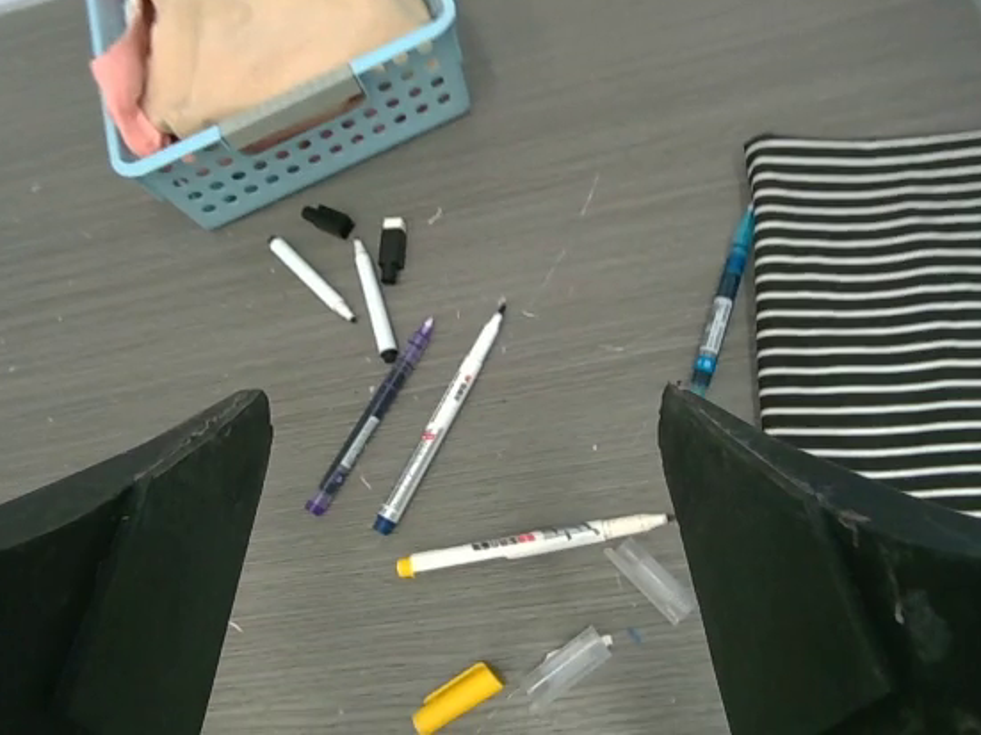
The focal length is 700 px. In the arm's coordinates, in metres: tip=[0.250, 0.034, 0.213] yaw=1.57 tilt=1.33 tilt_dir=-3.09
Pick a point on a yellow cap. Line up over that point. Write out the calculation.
Yellow cap: at (479, 682)
Where the gripper would land: (556, 536)
Error right in the image ≈ -0.037 m
Error up in the image ≈ -0.061 m
Image right, in the arm's axes = (cos(yaw), sin(yaw)) = (cos(1.57), sin(1.57)) = (0.001, 1.000)
Image up, in the arm's axes = (-sin(yaw), cos(yaw)) = (-1.000, 0.001)
Move = error right × image right + error up × image up = -0.037 × (0.001, 1.000) + (-0.061) × (-1.000, 0.001) = (0.061, -0.037) m
Target = tip + move = (0.250, 0.034) + (0.061, -0.037) = (0.311, -0.003) m
Length of the move = √(0.061² + (-0.037)²) = 0.071 m
Lined up to begin with (within 0.02 m)? 0.071 ≥ 0.02, so no
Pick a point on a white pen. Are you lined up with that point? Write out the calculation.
White pen: at (276, 244)
Where the gripper would land: (556, 536)
Error right in the image ≈ -0.160 m
Error up in the image ≈ 0.178 m
Image right, in the arm's axes = (cos(yaw), sin(yaw)) = (cos(1.57), sin(1.57)) = (0.001, 1.000)
Image up, in the arm's axes = (-sin(yaw), cos(yaw)) = (-1.000, 0.001)
Move = error right × image right + error up × image up = -0.160 × (0.001, 1.000) + 0.178 × (-1.000, 0.001) = (-0.178, -0.160) m
Target = tip + move = (0.250, 0.034) + (-0.178, -0.160) = (0.072, -0.126) m
Length of the move = √((-0.178)² + (-0.160)²) = 0.239 m
Lined up (within 0.02 m)? 0.239 ≥ 0.02, so no
